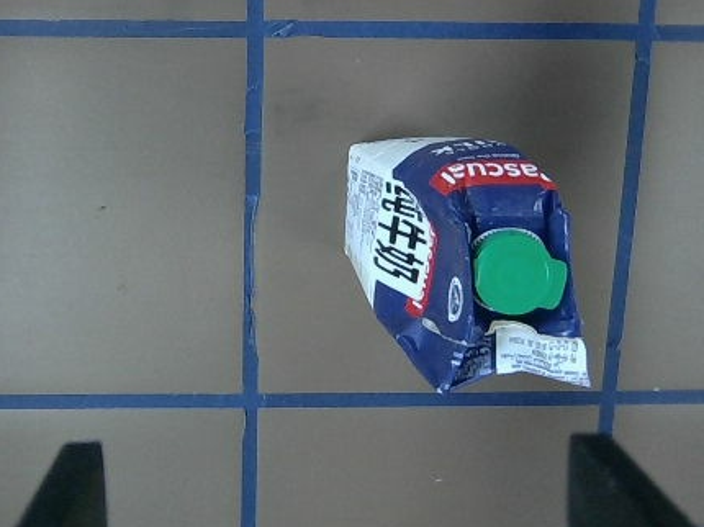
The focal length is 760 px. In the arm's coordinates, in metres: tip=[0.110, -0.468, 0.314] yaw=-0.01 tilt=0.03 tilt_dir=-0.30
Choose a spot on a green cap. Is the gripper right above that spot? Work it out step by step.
Green cap: at (521, 279)
Where the gripper would land: (281, 212)
Offset right in the picture: about 0.084 m
Offset up in the picture: about 0.004 m
Picture right, in the arm's axes = (cos(yaw), sin(yaw)) = (cos(-0.01), sin(-0.01)) = (1.000, -0.010)
Picture up, in the arm's axes = (-sin(yaw), cos(yaw)) = (0.010, 1.000)
Move = offset right * picture right + offset up * picture up = 0.084 * (1.000, -0.010) + 0.004 * (0.010, 1.000) = (0.084, 0.003) m
Target = tip + move = (0.110, -0.468) + (0.084, 0.003) = (0.194, -0.465) m
Distance to move = sqrt(0.084^2 + 0.003^2) = 0.084 m
Lined up (within 0.02 m)? 0.084 >= 0.02, so no
